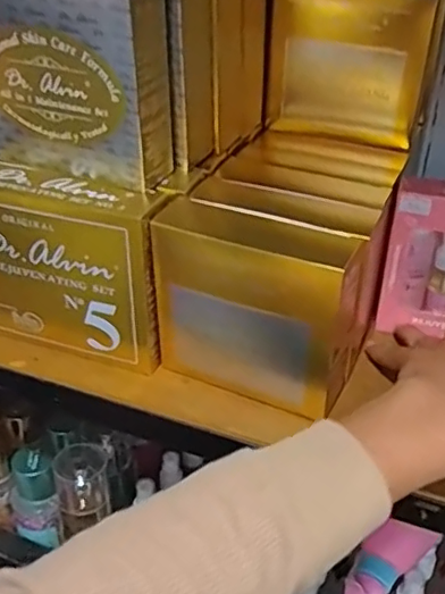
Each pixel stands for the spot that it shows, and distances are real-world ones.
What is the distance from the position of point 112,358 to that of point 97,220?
105mm

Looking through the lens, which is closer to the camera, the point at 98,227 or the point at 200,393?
the point at 98,227

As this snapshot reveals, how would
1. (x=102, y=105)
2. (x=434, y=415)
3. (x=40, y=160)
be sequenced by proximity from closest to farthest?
1. (x=434, y=415)
2. (x=102, y=105)
3. (x=40, y=160)

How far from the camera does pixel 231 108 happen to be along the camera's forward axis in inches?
18.34

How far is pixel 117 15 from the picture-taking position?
0.350 m

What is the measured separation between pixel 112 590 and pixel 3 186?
25.5 centimetres

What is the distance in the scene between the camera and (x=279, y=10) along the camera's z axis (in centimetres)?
49.7

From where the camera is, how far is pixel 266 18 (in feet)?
1.600

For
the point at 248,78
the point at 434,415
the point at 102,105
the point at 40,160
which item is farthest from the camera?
the point at 248,78

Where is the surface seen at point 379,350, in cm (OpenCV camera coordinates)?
(11.3, 3.8, 45.7)

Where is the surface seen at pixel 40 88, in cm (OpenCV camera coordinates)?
(-11.0, -12.7, 39.6)

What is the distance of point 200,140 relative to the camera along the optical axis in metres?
0.443

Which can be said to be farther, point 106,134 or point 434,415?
point 106,134

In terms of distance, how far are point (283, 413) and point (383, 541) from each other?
0.597ft

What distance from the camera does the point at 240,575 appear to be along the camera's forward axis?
0.283m

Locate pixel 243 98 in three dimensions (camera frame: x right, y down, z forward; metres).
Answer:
(0.016, -0.148, 0.480)

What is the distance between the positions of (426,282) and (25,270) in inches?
11.43

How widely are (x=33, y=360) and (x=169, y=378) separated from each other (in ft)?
0.319

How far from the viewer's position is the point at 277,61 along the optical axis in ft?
1.687

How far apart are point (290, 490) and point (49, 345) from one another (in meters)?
0.235

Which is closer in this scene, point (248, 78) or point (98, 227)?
point (98, 227)

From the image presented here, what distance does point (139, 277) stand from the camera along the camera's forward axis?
0.406m

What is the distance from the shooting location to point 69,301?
432 mm
